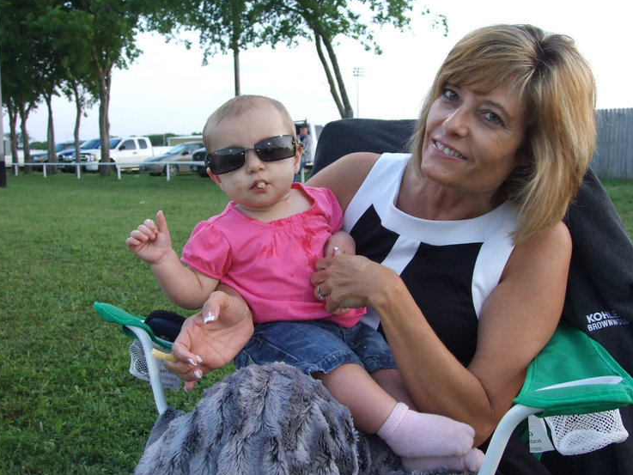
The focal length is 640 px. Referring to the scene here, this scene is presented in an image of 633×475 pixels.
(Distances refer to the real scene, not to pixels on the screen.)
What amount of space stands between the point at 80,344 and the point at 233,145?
10.3 feet

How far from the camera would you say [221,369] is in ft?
14.0

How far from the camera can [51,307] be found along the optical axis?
17.9ft

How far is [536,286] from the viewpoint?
71.7 inches

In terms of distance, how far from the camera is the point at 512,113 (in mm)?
1840

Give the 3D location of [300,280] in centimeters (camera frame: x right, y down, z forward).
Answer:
(-5, 13, 201)

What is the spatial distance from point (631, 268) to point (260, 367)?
1159mm

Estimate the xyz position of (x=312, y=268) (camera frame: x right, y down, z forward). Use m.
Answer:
(-0.01, 0.10, 2.03)

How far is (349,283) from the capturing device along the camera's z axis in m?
1.84

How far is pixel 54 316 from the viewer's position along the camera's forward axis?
5204 mm

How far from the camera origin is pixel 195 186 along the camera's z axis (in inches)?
768

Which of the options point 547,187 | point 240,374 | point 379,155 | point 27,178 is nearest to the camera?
point 240,374

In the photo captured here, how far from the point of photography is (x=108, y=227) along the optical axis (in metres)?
9.98

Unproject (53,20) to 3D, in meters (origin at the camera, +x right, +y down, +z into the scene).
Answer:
(-9.12, -7.54, 22.33)

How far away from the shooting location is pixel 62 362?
4.31 meters

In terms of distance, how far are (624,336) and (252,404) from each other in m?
1.16

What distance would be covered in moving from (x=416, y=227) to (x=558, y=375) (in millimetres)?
662

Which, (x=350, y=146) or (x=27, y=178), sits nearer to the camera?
(x=350, y=146)

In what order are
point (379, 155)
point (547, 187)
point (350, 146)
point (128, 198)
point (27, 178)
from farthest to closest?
1. point (27, 178)
2. point (128, 198)
3. point (350, 146)
4. point (379, 155)
5. point (547, 187)

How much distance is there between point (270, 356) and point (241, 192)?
0.52 m

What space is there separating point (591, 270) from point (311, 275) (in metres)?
0.85

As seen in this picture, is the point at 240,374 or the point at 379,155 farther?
the point at 379,155

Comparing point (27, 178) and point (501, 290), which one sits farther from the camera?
point (27, 178)
